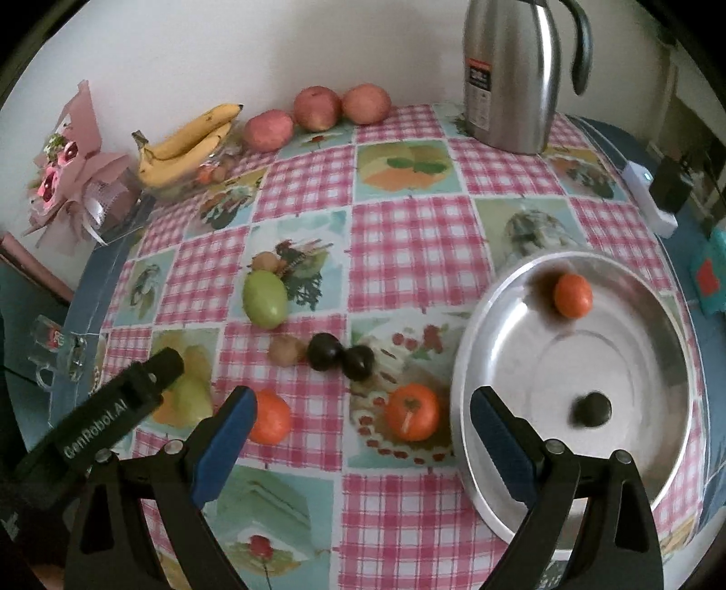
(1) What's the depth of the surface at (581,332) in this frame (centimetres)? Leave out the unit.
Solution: 17.6
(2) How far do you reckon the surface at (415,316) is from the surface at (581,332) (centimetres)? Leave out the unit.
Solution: 14.4
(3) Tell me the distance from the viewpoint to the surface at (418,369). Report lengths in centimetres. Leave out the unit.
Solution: 19.6
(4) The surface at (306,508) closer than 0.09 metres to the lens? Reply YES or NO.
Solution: NO
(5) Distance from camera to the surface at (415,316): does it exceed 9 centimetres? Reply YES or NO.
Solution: YES
